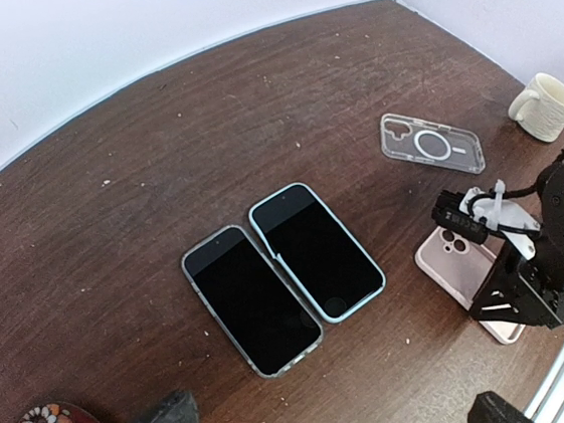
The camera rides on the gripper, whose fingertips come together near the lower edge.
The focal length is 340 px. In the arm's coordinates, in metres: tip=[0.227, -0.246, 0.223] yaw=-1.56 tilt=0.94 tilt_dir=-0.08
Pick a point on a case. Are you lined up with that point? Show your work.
Case: pixel (416, 140)
Where the gripper would land if lowered straight down: (302, 414)
Error right in the picture ≈ 0.140 m
Error up in the picture ≈ 0.342 m
Picture right, in the arm's axes = (cos(yaw), sin(yaw)) = (cos(-1.56), sin(-1.56)) = (0.011, -1.000)
Picture up, in the arm's axes = (-sin(yaw), cos(yaw)) = (1.000, 0.011)
Move = error right · picture right + error up · picture up = 0.140 · (0.011, -1.000) + 0.342 · (1.000, 0.011) = (0.344, -0.136) m
Target = tip + move = (0.227, -0.246) + (0.344, -0.136) = (0.571, -0.382) m
Distance to move = √(0.344² + (-0.136)²) = 0.370 m
Lined up (within 0.02 m)? 0.370 ≥ 0.02, so no
